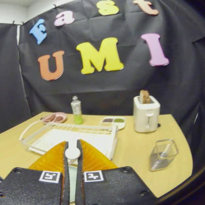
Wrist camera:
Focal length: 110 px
Prompt: Can you tell how far the worktop at (5, 151) is from the camera? (in millimeters) Answer in JSON.
Response: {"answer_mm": 338}

Prompt: Note to self: check how much farther pixel (39, 80) is from the camera than pixel (142, 152). (in millimeters) Answer in JSON.
Response: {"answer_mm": 546}

Prompt: how far is it pixel (23, 101) to the worktop at (5, 151)
(in millimeters) Answer in JSON.
Response: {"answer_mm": 784}

Prompt: For pixel (23, 101) and pixel (153, 114), whose distance to the camera is larger? Answer in JSON.
Response: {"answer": "pixel (23, 101)"}

Prompt: What depth would a depth sensor at the camera report for pixel (94, 92)? (in millimeters) Answer in JSON.
Response: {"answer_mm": 874}

Prompt: Depth to pixel (11, 146), please. (in millimeters) Answer in JSON.
Response: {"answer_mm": 398}

